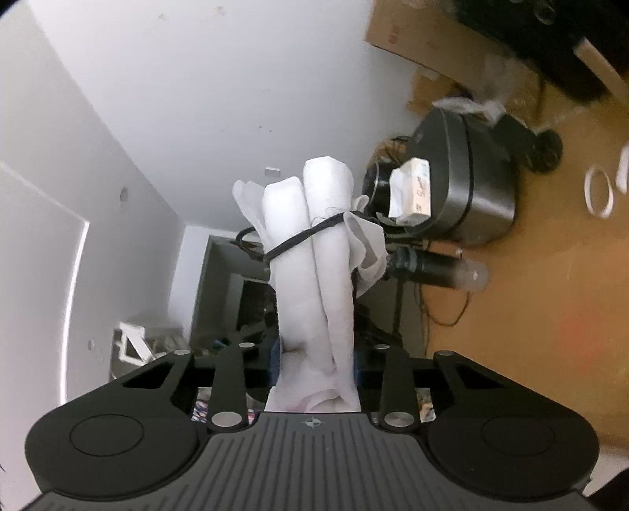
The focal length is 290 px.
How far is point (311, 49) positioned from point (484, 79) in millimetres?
566

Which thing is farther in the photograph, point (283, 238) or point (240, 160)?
point (240, 160)

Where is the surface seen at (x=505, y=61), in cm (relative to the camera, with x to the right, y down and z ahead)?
(39.2, -42.6, 37.6)

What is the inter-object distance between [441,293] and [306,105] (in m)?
0.873

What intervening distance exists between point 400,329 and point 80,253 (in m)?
2.675

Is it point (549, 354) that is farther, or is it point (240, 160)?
point (240, 160)

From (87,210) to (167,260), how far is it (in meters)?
1.299

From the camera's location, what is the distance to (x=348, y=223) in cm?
11.0

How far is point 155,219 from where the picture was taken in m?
2.093

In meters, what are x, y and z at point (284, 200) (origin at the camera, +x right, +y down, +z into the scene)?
(-0.011, -0.028, 0.113)

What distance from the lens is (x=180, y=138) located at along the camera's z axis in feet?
4.388

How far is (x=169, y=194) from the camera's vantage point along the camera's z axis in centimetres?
205.4

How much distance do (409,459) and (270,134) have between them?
4.656 ft

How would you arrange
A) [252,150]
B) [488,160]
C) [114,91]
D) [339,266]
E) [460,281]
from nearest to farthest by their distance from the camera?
[339,266], [488,160], [460,281], [114,91], [252,150]

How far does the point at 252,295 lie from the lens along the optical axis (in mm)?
4805

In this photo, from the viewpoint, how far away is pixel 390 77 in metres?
0.821

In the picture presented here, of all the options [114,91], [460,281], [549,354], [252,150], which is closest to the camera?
[549,354]

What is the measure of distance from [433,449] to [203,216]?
2707 millimetres

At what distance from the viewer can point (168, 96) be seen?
39.49 inches

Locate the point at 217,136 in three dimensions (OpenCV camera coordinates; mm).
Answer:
(-480, -679, 1315)

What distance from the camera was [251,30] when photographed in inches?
26.80

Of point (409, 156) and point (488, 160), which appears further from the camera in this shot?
point (409, 156)

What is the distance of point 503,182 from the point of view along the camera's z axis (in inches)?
17.74
